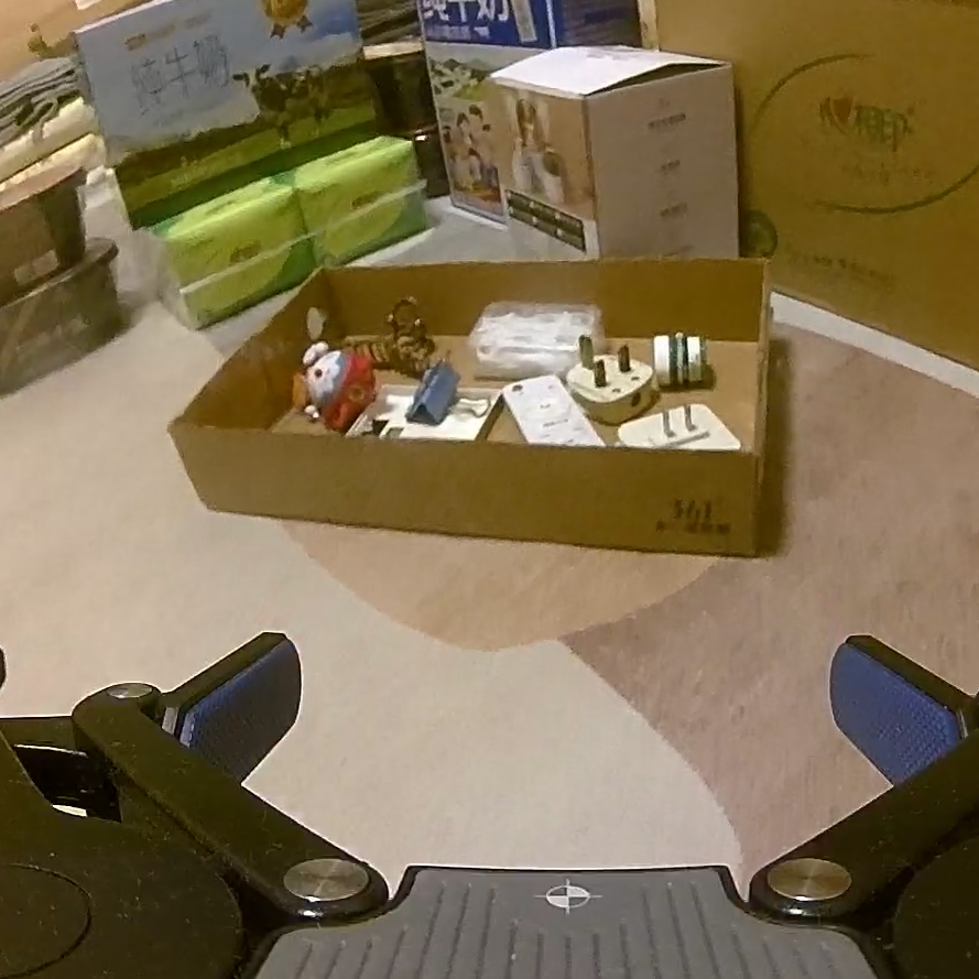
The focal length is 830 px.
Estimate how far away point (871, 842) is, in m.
0.061
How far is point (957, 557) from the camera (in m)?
0.387
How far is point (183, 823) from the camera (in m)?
0.062
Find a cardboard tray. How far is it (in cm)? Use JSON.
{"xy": [252, 455], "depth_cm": 44.0}
